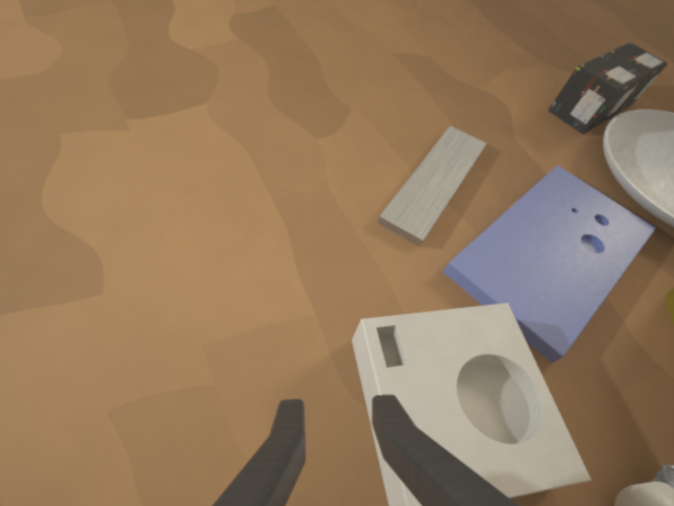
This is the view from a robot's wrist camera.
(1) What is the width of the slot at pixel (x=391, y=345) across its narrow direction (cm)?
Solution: 1.0
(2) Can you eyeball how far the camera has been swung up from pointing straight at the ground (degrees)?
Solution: 37
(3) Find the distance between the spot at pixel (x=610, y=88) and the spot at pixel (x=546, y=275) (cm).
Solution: 18.9
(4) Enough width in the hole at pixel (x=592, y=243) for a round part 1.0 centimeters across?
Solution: yes
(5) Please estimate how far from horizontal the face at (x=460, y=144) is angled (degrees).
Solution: 0
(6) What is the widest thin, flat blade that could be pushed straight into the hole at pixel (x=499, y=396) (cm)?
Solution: 4.0
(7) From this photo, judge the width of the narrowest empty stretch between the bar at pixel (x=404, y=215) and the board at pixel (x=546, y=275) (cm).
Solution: 2.2
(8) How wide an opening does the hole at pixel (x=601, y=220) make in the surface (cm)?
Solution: 1.1
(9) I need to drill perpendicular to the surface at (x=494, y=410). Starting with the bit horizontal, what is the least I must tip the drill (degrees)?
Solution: 90
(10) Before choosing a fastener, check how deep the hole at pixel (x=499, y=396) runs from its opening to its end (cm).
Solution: 1.1
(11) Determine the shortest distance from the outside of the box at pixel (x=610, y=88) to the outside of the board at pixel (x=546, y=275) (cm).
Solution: 7.4
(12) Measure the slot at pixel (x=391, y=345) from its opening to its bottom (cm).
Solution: 1.1
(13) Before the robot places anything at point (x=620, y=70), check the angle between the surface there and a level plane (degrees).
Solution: 0
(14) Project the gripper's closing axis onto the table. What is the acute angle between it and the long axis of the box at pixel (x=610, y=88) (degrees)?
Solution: 34
